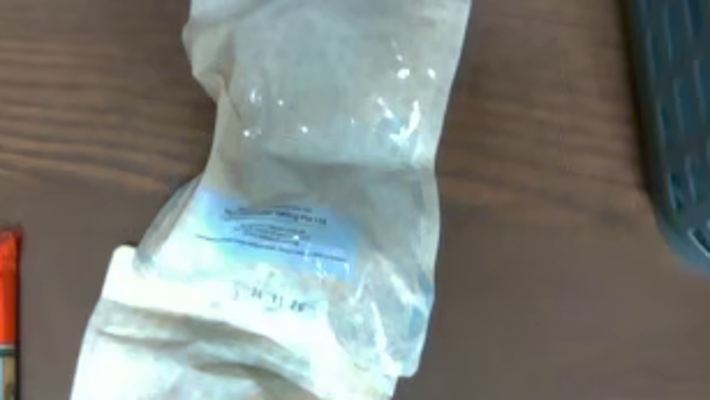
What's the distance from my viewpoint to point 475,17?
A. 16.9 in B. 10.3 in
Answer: A
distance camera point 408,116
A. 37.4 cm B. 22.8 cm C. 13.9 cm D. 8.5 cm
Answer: A
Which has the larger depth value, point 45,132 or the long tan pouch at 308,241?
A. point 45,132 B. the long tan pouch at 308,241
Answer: A
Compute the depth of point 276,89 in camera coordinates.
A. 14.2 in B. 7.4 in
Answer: A
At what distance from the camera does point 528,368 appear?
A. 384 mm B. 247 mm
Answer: A
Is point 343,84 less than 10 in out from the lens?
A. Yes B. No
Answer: B
